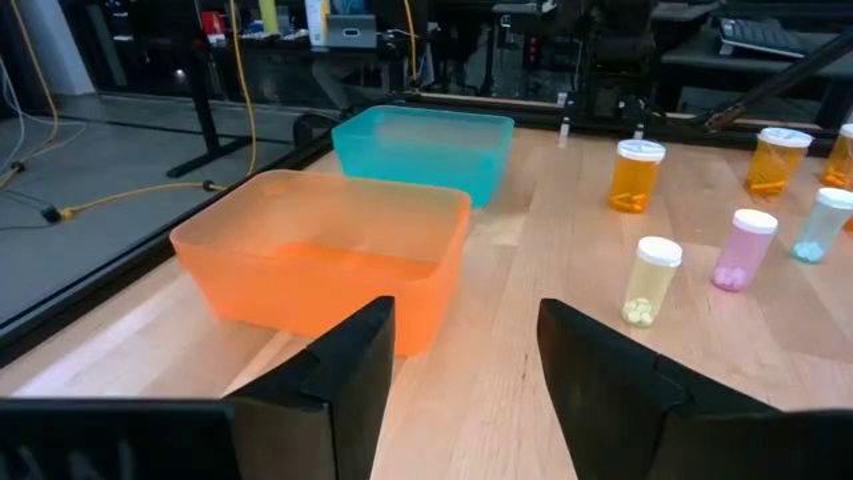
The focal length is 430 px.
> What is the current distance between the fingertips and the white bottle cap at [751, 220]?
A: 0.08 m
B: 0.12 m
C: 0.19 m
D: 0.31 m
D
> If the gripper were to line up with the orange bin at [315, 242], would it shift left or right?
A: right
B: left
B
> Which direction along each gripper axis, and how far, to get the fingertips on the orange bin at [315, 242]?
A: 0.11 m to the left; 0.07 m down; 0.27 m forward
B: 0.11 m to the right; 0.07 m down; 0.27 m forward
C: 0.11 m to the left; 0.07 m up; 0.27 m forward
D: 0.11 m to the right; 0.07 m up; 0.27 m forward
A
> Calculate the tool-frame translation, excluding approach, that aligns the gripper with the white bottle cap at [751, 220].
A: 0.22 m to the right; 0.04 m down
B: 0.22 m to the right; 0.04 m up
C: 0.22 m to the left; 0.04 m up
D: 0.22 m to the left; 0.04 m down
A
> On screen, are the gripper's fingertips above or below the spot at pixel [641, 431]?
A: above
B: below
A
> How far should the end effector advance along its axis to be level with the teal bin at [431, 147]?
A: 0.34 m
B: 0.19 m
A
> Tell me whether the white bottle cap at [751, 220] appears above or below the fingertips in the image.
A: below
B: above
B
